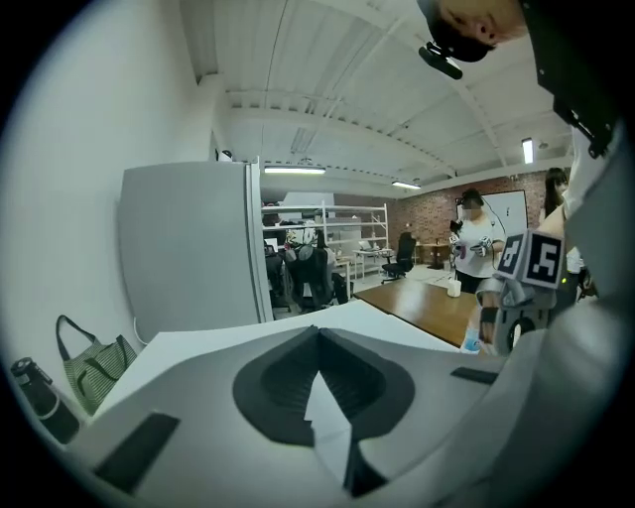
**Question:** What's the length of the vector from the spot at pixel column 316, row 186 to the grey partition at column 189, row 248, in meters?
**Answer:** ~4.109 meters

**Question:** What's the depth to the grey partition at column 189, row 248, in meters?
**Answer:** ~0.471 meters

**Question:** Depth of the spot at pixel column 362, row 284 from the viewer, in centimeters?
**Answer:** ~340.2 centimeters

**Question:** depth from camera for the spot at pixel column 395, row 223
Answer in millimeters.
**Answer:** ~5269 millimeters

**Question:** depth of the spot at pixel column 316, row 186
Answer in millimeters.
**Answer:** ~4100 millimeters

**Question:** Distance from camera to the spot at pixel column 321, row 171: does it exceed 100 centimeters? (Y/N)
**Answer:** Y

